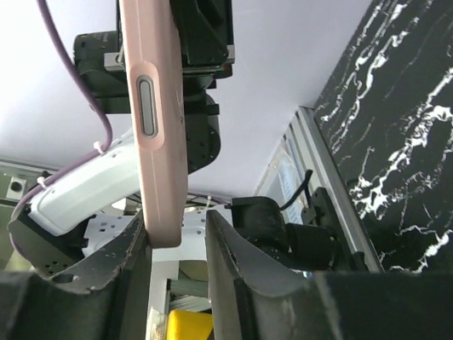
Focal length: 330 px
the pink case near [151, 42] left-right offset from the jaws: 0.008 m to the left
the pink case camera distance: 0.099 m
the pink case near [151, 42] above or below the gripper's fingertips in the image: above
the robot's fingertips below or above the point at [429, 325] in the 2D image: above
